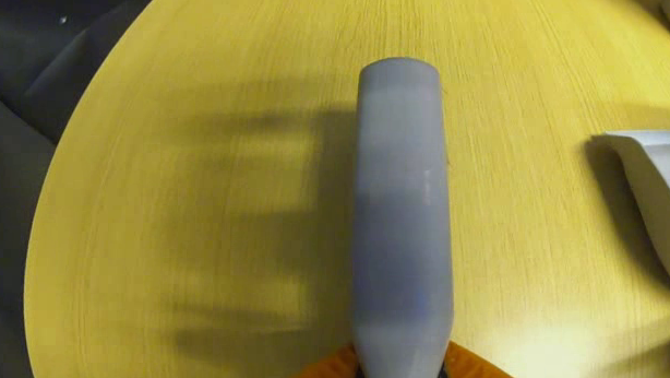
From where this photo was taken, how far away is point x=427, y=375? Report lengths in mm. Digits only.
94
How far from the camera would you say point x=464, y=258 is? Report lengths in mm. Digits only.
153
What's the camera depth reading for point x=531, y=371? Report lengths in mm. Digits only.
124
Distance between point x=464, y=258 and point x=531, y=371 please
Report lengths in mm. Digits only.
74
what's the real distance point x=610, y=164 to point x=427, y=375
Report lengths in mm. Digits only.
170
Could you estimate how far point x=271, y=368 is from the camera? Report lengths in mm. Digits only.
150
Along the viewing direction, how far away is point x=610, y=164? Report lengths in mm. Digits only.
157
